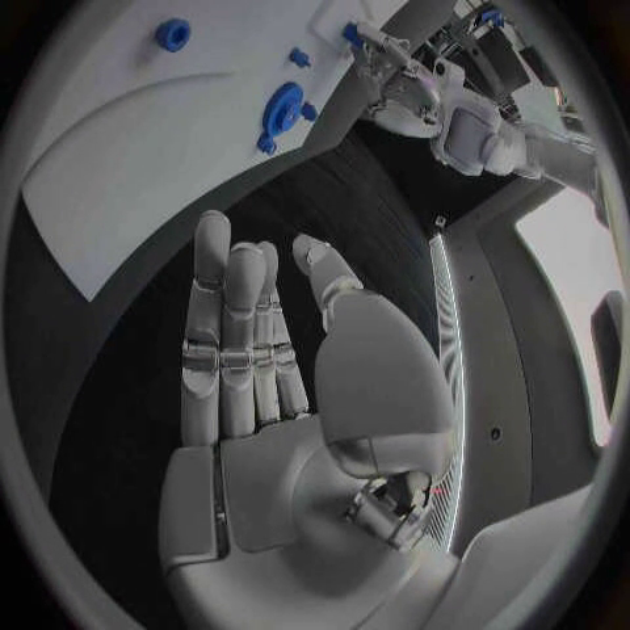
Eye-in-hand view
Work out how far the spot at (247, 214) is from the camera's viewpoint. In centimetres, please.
Roughly 73.5 cm.

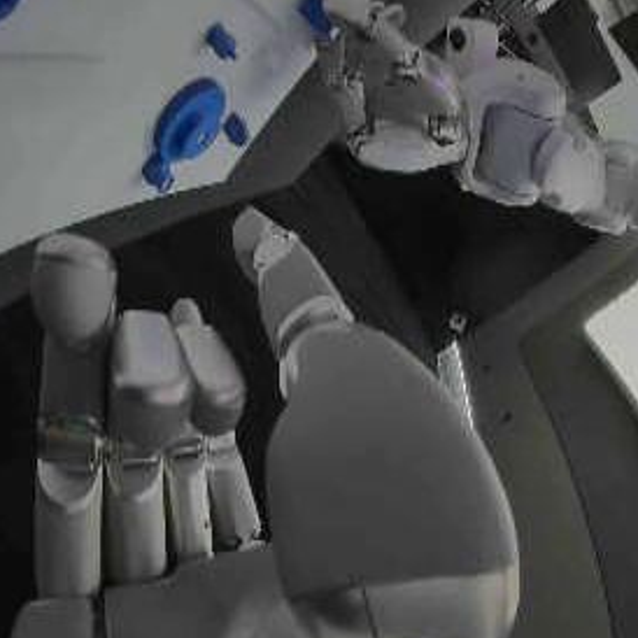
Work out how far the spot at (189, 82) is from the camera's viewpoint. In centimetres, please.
Roughly 17.7 cm.

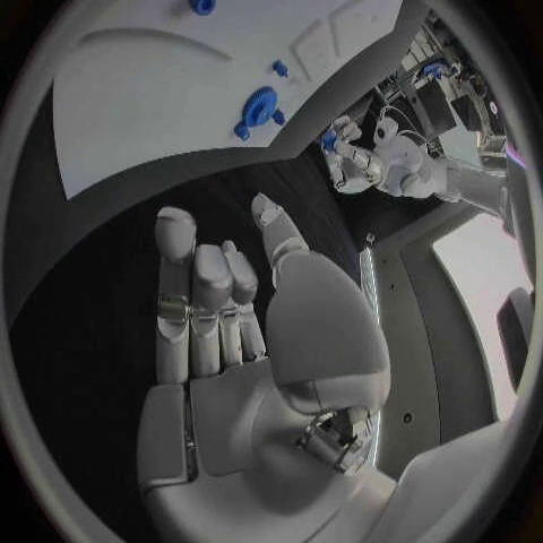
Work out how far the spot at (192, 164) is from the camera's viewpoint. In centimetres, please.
Roughly 20.5 cm.

